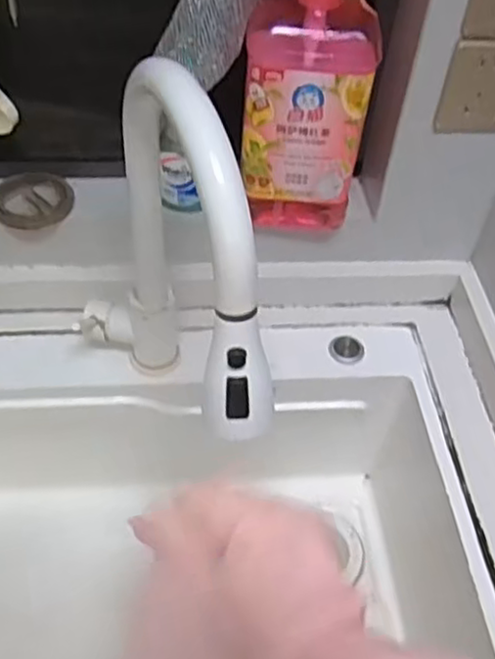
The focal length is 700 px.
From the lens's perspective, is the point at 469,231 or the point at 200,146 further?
the point at 469,231

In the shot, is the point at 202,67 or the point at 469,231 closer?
the point at 202,67

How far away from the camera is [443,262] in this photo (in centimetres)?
81.6

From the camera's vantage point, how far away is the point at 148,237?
0.61 m

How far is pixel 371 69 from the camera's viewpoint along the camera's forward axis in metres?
0.60

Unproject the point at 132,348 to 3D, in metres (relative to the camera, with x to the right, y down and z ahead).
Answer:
(-0.121, 0.020, 0.736)

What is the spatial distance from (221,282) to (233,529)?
146 mm

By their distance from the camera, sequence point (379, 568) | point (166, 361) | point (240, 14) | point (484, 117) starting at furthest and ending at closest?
point (379, 568) > point (166, 361) > point (484, 117) > point (240, 14)

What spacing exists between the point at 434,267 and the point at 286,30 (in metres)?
0.35

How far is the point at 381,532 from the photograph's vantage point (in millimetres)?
858

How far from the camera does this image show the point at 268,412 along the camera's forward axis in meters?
0.49

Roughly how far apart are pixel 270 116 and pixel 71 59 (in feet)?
0.78

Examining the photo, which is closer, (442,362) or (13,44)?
(13,44)

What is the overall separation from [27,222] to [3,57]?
0.17m

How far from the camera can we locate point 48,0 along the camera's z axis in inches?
26.77

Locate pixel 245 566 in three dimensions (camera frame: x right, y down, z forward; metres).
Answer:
(-0.001, 0.127, 0.371)

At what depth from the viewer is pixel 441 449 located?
0.70 metres

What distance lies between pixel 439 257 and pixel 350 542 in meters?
0.37

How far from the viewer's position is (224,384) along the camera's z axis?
0.46 meters

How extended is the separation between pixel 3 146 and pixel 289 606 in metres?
0.58

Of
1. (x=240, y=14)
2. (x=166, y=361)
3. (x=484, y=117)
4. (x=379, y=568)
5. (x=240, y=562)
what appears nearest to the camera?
(x=240, y=562)

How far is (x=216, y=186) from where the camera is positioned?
1.333ft

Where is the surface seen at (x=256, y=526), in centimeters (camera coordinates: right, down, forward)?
(0.5, 10.7, 37.8)
